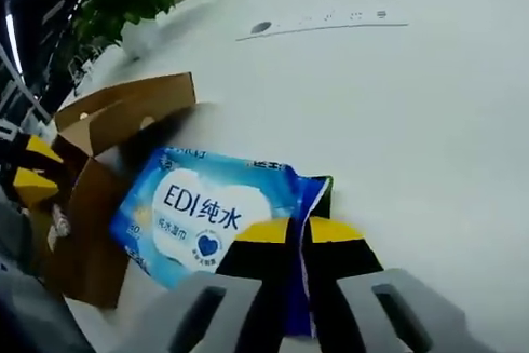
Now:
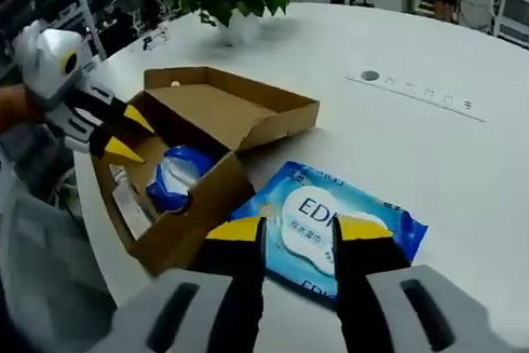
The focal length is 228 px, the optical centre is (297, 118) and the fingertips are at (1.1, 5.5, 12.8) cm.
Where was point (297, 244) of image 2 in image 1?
[166, 245]
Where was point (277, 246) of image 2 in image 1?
[153, 251]
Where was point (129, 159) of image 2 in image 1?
[41, 188]
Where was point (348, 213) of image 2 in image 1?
[216, 190]
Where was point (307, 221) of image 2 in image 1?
[172, 215]
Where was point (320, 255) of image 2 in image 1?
[188, 254]
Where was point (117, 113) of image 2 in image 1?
[20, 148]
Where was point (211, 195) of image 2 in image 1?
[88, 210]
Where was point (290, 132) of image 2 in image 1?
[159, 115]
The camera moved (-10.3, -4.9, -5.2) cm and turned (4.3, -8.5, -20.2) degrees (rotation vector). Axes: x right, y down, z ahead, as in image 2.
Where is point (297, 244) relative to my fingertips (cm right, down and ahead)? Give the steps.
Same point in image 1: (166, 245)
Lens distortion: too large to triangulate
Depth ≈ 18.6 cm
Right of the camera ≈ 0.0 cm
Down from the camera ≈ 11.6 cm
Offset = (right, down, depth) - fingertips = (0.0, 11.6, 18.6) - (1.1, 5.5, 12.8) = (-1.1, 6.1, 5.8) cm
Between the fingers? no
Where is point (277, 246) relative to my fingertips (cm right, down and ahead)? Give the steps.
Same point in image 1: (153, 251)
Lens distortion: too large to triangulate
Depth ≈ 18.8 cm
Right of the camera ≈ -1.8 cm
Down from the camera ≈ 12.0 cm
Offset = (right, down, depth) - fingertips = (-1.8, 12.0, 18.8) - (1.1, 5.5, 12.8) = (-2.9, 6.5, 6.0) cm
Between the fingers? no
